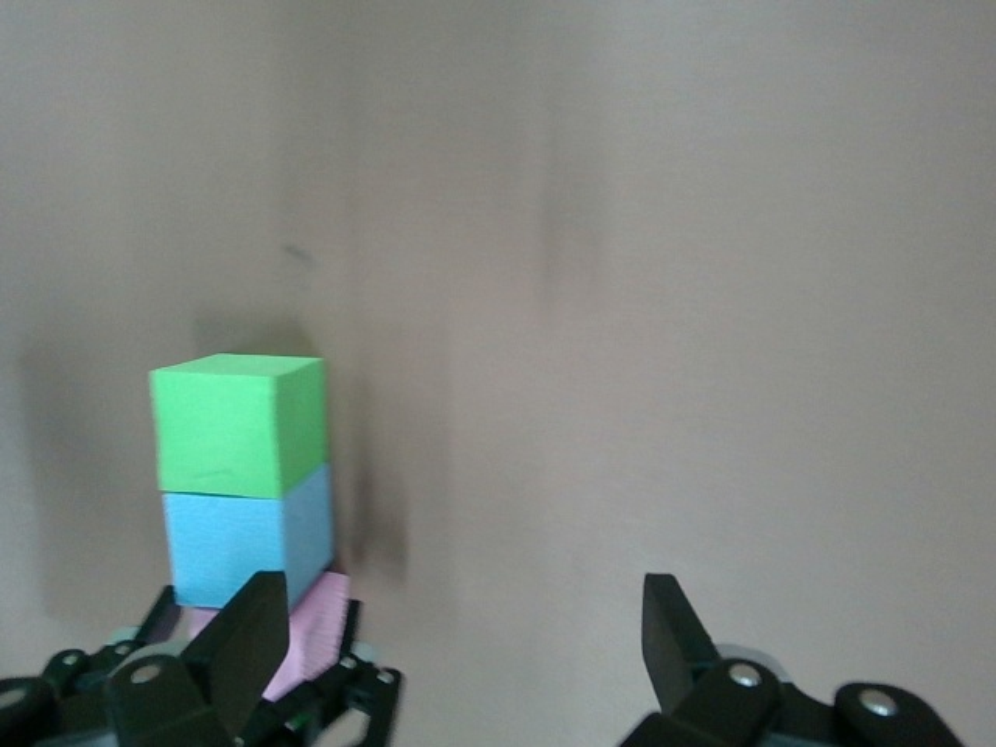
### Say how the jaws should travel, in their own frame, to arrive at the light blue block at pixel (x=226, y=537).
Go 125 mm to the left, 26 mm down and 126 mm forward.

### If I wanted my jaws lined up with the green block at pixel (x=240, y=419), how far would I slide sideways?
My estimate is 112 mm to the left.

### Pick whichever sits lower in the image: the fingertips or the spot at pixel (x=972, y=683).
In the image, the spot at pixel (x=972, y=683) appears lower than the fingertips.

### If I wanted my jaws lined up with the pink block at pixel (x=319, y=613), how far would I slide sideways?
My estimate is 87 mm to the left.

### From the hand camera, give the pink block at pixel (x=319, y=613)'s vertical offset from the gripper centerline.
Just 75 mm down.

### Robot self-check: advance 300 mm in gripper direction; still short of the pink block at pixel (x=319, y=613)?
Nope

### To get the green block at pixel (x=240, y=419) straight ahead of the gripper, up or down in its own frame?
In the end effector's frame, pointing straight at the green block at pixel (x=240, y=419) requires the gripper to move up.

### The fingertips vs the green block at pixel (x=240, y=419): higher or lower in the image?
The fingertips are lower in the image.

